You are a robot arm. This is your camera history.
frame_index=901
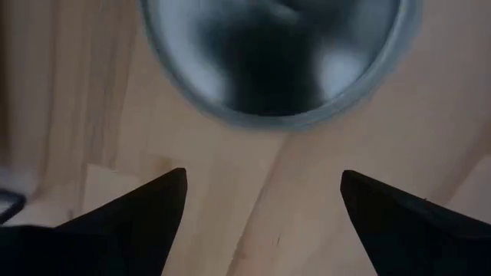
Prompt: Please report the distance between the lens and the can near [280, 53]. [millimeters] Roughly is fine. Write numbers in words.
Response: one hundred fifty-six millimetres

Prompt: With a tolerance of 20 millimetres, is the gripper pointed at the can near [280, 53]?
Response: no

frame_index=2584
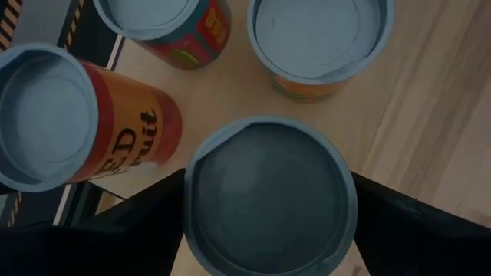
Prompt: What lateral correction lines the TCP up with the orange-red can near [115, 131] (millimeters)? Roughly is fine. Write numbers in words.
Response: left sixty-eight millimetres

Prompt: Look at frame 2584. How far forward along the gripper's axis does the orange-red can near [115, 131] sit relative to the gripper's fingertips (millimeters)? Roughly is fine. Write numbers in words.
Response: seven millimetres

